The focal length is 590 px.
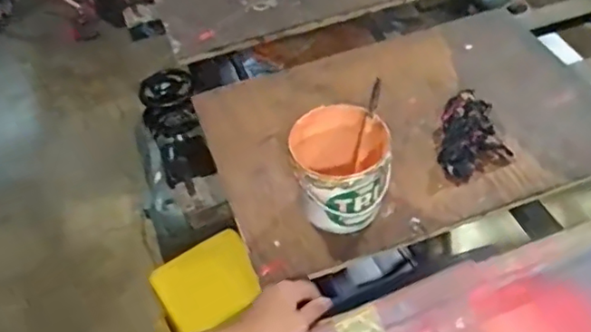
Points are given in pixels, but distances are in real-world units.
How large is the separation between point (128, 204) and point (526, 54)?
143.0cm

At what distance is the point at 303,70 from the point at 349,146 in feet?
0.942

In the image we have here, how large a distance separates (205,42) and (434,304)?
69.1 cm

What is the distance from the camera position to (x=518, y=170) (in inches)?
33.26

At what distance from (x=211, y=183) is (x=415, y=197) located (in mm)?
309

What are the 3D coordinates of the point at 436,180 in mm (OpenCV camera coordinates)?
(201, 21, 839)

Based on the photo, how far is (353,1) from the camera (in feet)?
4.226

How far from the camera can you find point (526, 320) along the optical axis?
673 mm

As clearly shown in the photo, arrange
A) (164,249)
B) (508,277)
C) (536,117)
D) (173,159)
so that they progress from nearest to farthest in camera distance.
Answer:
(508,277) → (536,117) → (164,249) → (173,159)

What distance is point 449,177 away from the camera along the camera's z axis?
0.836 m

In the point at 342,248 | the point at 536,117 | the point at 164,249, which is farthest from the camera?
the point at 164,249

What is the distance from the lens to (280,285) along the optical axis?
0.677 metres

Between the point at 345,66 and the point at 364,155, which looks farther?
the point at 345,66

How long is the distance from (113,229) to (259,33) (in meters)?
1.047

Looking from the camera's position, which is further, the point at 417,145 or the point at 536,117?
the point at 536,117

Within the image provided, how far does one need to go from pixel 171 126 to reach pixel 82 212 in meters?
0.440

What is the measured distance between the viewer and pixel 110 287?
193.3 cm

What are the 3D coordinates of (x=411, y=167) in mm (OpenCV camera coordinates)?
(167, 2, 846)

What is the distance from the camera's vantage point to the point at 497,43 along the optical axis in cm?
106.4

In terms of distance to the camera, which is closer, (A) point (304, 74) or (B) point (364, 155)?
(B) point (364, 155)

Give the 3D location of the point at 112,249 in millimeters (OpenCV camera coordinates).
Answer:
(-595, 270, 1914)

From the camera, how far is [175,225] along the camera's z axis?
171.4cm

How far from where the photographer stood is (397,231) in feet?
2.586
